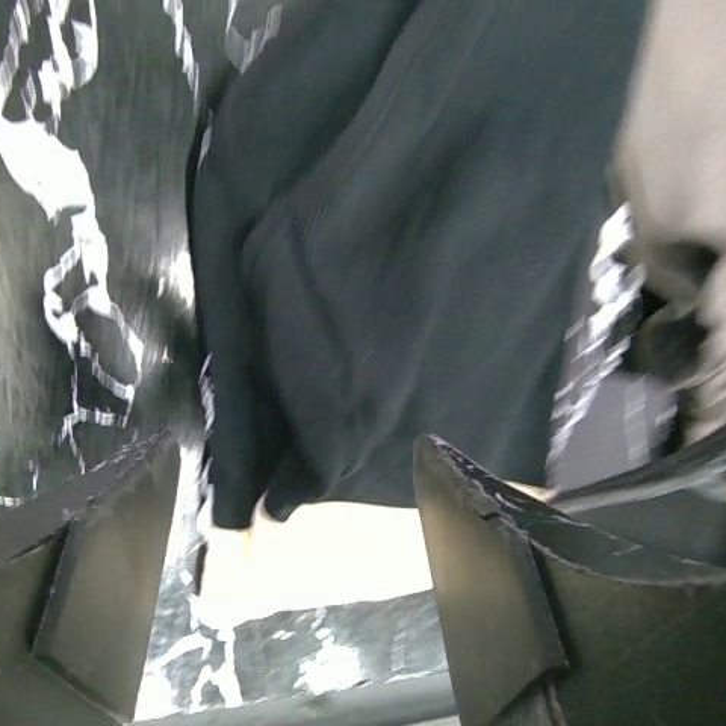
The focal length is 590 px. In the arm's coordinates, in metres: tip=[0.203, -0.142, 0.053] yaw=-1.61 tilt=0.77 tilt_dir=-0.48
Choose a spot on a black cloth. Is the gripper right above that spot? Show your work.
Black cloth: at (400, 200)
Where the gripper would land: (247, 404)
Error right in the picture ≈ 0.052 m
Error up in the picture ≈ 0.065 m
Picture right, in the arm's axes = (cos(yaw), sin(yaw)) = (cos(-1.61), sin(-1.61)) = (-0.039, -0.999)
Picture up, in the arm's axes = (-sin(yaw), cos(yaw)) = (0.999, -0.039)
Move = error right × picture right + error up × picture up = 0.052 × (-0.039, -0.999) + 0.065 × (0.999, -0.039) = (0.063, -0.054) m
Goal = tip + move = (0.203, -0.142) + (0.063, -0.054) = (0.266, -0.196) m
Length of the move = √(0.063² + (-0.054)²) = 0.083 m
Lined up (within 0.02 m)? 0.083 ≥ 0.02, so no
